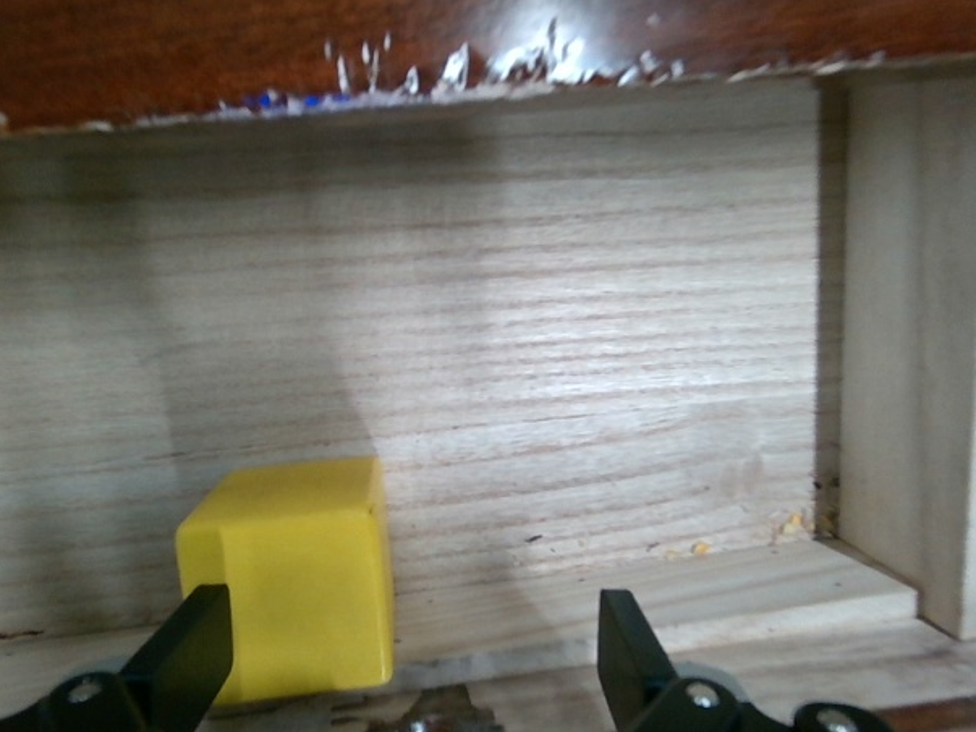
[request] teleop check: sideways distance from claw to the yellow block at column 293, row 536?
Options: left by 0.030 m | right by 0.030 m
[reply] left by 0.030 m
